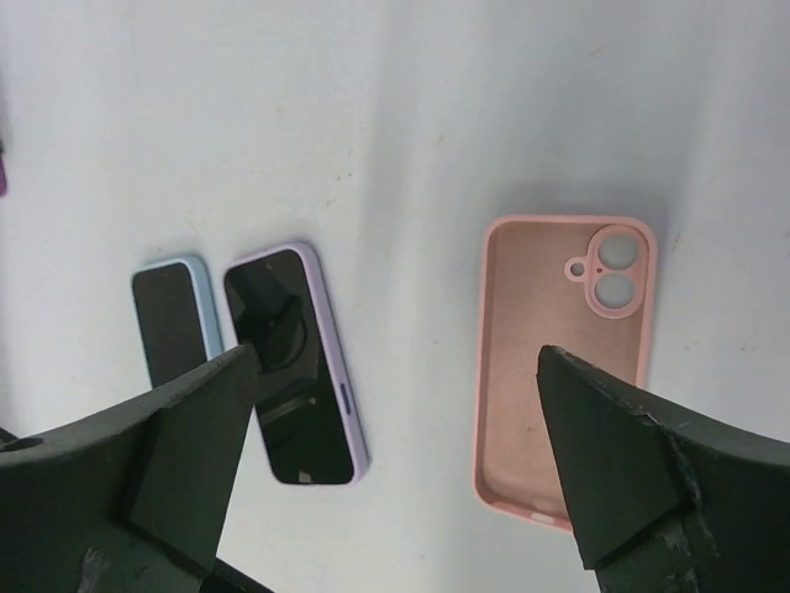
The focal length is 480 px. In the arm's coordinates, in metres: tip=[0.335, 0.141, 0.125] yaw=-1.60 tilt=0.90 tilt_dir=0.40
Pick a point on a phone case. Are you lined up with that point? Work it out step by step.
Phone case: pixel (531, 297)
Spot straight below the gripper: (498, 314)
Offset right in the picture ≈ 0.016 m
Offset up in the picture ≈ 0.009 m
Picture right, in the arm's axes = (cos(yaw), sin(yaw)) = (cos(-1.60), sin(-1.60)) = (-0.029, -1.000)
Picture up, in the arm's axes = (-sin(yaw), cos(yaw)) = (1.000, -0.029)
Move = offset right × picture right + offset up × picture up = 0.016 × (-0.029, -1.000) + 0.009 × (1.000, -0.029) = (0.009, -0.016) m
Goal = tip + move = (0.335, 0.141) + (0.009, -0.016) = (0.344, 0.125) m
Length of the move = √(0.009² + (-0.016)²) = 0.018 m
Lined up (within 0.02 m)? 0.018 < 0.02, so yes
